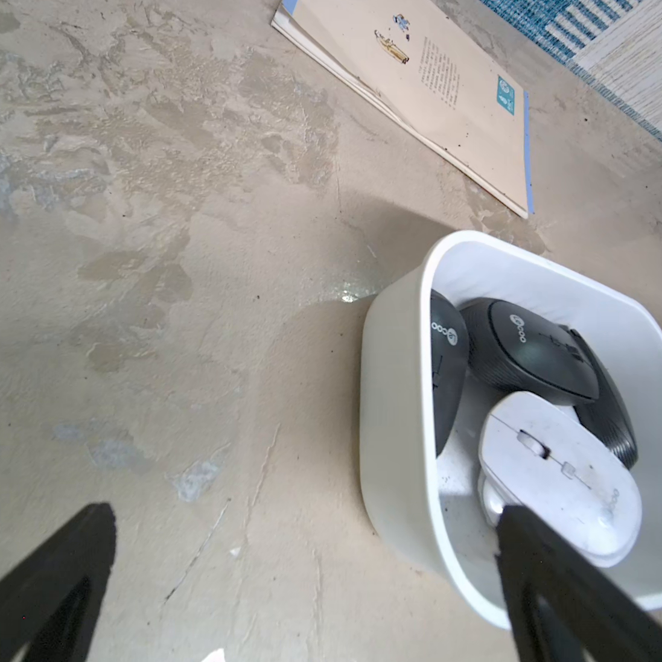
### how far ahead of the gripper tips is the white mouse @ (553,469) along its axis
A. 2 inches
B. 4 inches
B

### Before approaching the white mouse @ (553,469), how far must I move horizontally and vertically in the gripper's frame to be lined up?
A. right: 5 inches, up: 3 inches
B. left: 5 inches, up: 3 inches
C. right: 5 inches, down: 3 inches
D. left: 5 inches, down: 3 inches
C

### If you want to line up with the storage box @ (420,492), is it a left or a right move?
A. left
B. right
B

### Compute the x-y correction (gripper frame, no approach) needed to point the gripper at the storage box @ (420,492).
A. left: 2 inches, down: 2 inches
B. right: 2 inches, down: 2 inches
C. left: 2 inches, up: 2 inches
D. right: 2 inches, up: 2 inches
B

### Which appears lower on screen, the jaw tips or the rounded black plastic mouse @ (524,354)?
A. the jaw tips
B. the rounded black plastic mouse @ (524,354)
A

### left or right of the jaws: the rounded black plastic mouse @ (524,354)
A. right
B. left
A

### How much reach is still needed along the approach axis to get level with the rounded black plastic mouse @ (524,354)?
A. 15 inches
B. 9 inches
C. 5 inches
C

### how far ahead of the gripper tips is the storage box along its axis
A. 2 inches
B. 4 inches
A

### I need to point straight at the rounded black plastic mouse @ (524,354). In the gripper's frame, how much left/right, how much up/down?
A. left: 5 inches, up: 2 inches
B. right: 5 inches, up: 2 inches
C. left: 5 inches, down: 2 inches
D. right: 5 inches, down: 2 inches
D

